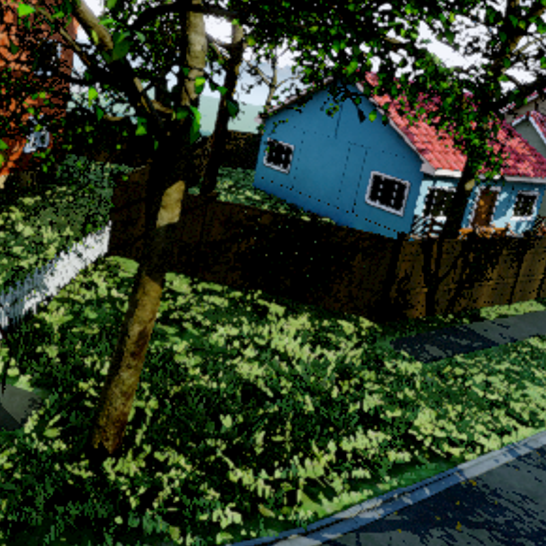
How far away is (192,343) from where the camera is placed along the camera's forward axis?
13.6 metres

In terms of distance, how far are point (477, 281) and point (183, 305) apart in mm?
9804

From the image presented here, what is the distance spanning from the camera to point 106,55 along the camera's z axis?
357cm

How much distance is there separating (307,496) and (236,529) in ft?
4.96

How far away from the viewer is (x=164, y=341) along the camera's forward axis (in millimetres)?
13482

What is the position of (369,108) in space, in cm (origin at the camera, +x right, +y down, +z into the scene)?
(411, -727, 2591)

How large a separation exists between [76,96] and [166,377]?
57912 mm

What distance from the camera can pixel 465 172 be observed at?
19.4 meters

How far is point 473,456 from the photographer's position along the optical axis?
1267 cm

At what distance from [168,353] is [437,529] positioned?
5.91 m

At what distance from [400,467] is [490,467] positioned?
191 cm

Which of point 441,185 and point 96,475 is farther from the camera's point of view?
point 441,185

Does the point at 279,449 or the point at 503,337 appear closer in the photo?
the point at 279,449

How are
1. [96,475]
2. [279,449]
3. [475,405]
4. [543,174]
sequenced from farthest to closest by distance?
1. [543,174]
2. [475,405]
3. [279,449]
4. [96,475]

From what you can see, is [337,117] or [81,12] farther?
[337,117]

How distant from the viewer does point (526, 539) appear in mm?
10694

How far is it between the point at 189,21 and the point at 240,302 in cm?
982

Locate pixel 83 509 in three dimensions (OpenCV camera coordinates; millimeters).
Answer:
(-2702, 3225, 8819)

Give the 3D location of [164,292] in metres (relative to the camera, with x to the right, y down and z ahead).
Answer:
(-2.95, 0.43, 16.07)

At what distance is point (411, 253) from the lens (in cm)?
1724

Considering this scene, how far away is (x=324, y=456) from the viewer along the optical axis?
36.2ft

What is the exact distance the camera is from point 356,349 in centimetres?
1552

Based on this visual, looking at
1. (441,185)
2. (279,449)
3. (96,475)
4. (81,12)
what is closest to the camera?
(81,12)
